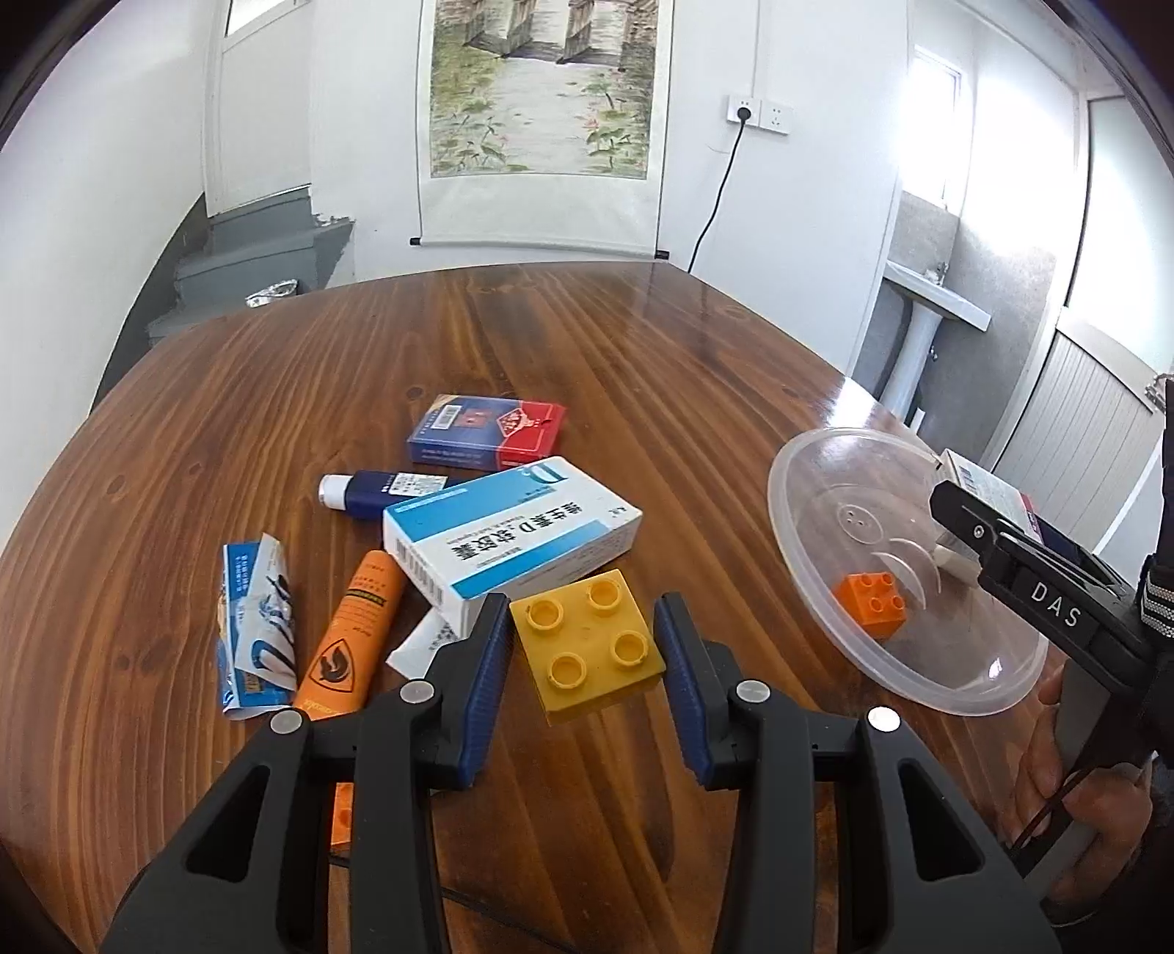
### Moving straight at a fixed speed, which of the yellow toy brick seen at (585, 637) or the red-and-blue pack would take the camera more seconds to touch?
the red-and-blue pack

### If a hook dragged the white cap seen at (332, 488) horizontally until it lined up with the picture's centre, would it move left or right?
right

### When painting this scene from back to front, would the yellow toy brick seen at (585, 637) be painted after the red-and-blue pack?
yes

